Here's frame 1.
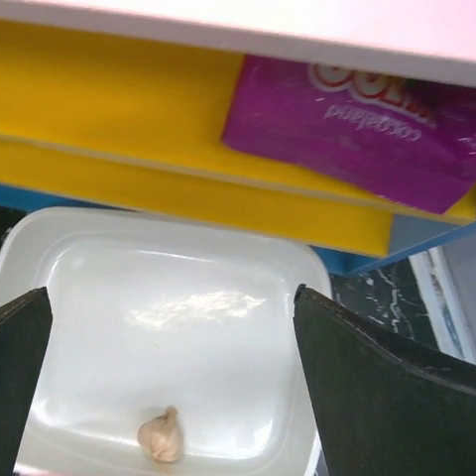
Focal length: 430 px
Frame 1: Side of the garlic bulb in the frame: left.
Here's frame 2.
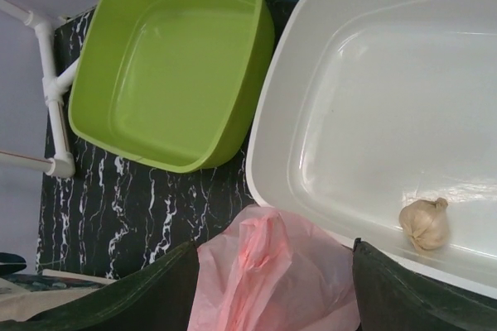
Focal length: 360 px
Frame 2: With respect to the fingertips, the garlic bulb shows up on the right side of the frame.
